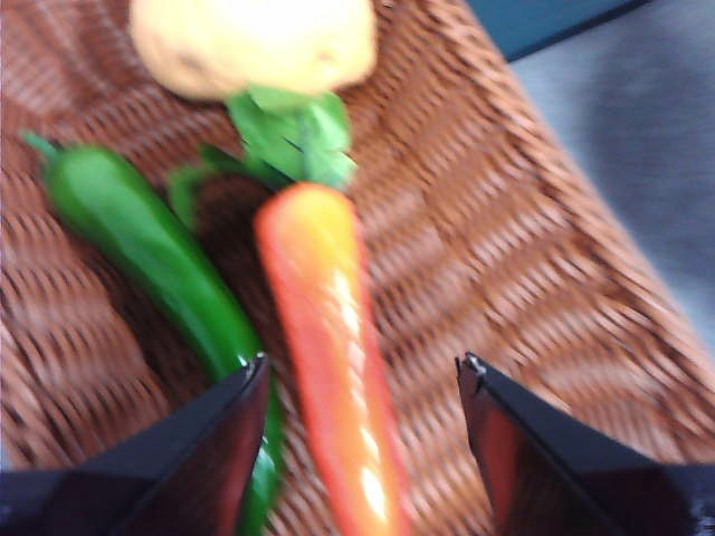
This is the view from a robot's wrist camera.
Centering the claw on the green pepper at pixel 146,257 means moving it 3 inches left and 0 inches up.
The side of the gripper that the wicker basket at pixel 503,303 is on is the right.
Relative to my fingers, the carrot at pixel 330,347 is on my left.
